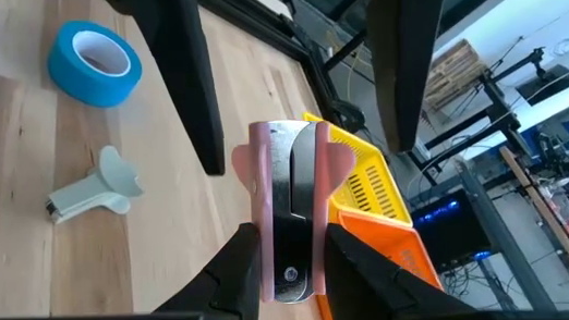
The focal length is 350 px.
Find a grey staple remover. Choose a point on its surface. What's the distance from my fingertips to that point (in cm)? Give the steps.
Where the fingertips would meet: at (297, 237), depth ≈ 10.9 cm
Grey staple remover: at (94, 194), depth ≈ 20.2 cm
Ahead = object depth − fingertip depth = 20.2 − 10.9 = 9.3 cm
Right of the fingertips ≈ -10.8 cm
Down from the fingertips ≈ -0.9 cm
Total distance = √(ahead² + right² + down²) = √(9.3² + (-10.8)² + (-0.9)²) = 14.3 cm
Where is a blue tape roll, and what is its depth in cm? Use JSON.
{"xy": [94, 61], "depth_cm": 26.2}
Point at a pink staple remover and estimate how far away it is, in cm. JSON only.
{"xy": [287, 204], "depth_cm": 10.0}
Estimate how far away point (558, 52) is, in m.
3.34
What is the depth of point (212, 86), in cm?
9.8
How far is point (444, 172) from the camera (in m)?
3.06
